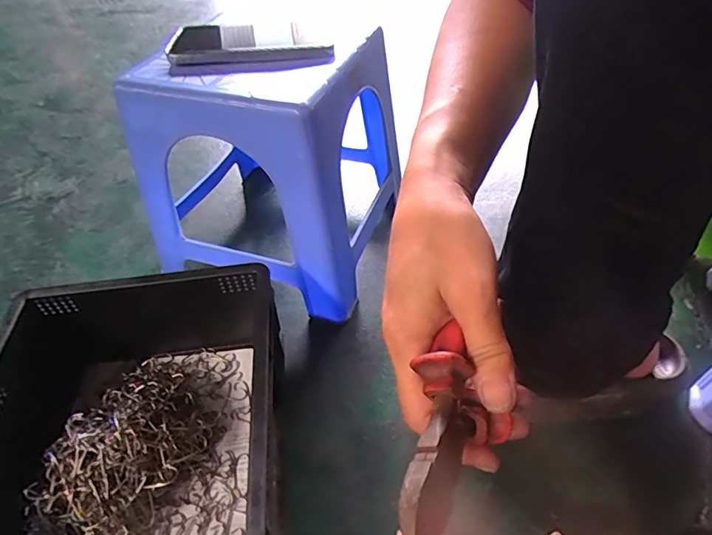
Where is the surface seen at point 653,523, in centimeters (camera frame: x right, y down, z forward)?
(25.0, 21.5, 39.3)

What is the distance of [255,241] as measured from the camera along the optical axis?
0.675 meters

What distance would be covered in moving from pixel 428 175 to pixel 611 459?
35.2cm

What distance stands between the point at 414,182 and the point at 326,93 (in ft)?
0.766

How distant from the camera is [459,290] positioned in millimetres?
207

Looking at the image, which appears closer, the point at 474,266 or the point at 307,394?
the point at 474,266

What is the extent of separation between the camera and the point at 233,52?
50.0cm

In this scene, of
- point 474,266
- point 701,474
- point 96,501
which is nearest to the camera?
point 474,266

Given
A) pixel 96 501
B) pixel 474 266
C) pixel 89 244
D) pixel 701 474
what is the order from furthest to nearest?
pixel 89 244 > pixel 701 474 > pixel 96 501 > pixel 474 266

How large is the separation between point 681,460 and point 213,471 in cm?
42.8

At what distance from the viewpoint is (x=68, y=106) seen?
1.078 m

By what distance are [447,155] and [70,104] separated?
1.146 metres

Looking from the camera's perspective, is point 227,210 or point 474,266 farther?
point 227,210

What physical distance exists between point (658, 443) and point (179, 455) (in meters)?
0.436

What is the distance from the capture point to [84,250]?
2.193 ft

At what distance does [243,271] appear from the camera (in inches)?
18.19

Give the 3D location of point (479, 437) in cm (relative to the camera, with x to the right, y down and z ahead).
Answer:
(5.5, 7.6, 20.9)

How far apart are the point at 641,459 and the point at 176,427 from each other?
0.420m

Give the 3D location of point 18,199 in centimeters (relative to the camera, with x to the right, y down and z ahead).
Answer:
(-56.0, -11.3, 77.4)

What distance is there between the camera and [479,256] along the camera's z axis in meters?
0.210

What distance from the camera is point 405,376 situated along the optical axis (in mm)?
218

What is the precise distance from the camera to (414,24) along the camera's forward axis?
568mm

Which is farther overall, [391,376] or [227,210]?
[227,210]
